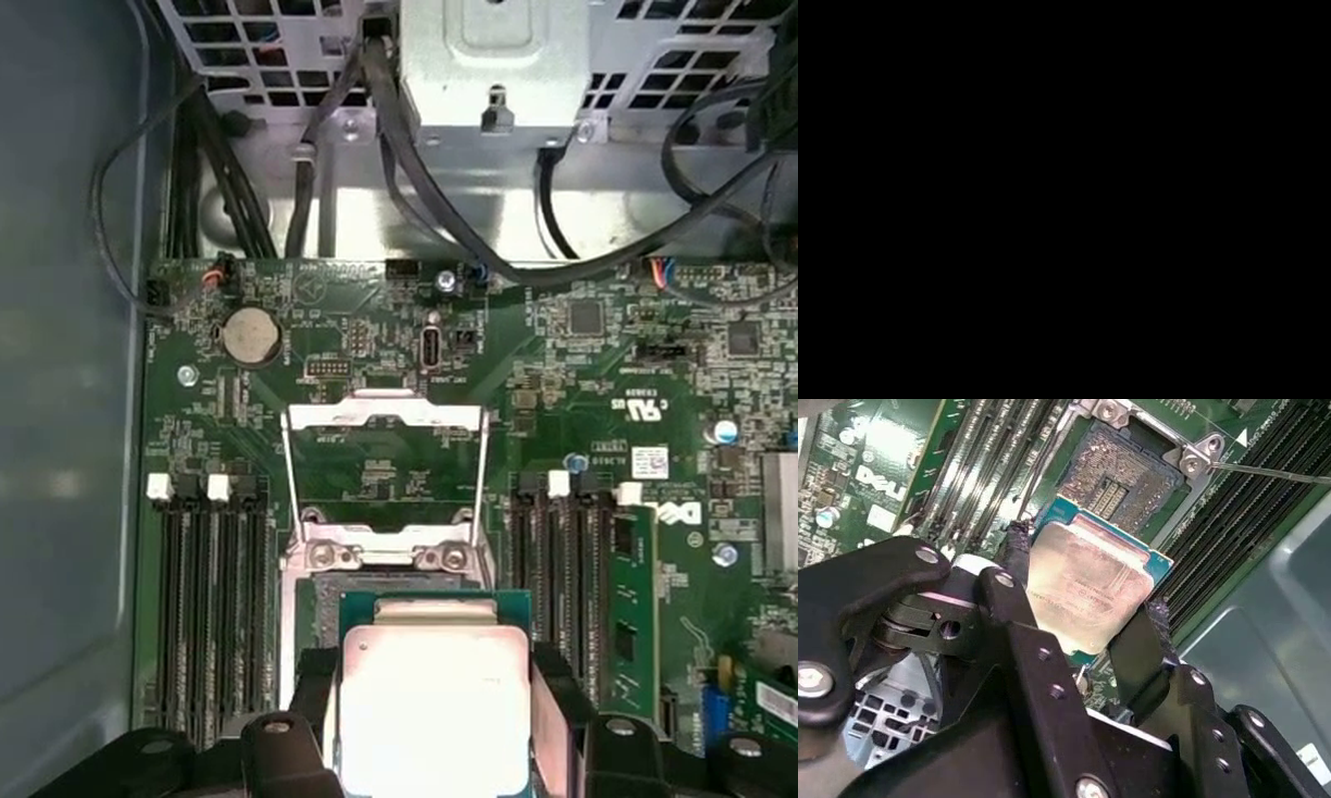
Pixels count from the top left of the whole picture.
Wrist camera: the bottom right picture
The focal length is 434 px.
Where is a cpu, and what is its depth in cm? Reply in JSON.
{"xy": [1089, 577], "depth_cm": 14.2}
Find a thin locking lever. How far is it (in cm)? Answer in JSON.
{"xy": [1276, 472], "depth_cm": 15.7}
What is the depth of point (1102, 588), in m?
0.144
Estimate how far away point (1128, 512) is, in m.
0.215
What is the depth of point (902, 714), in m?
0.309
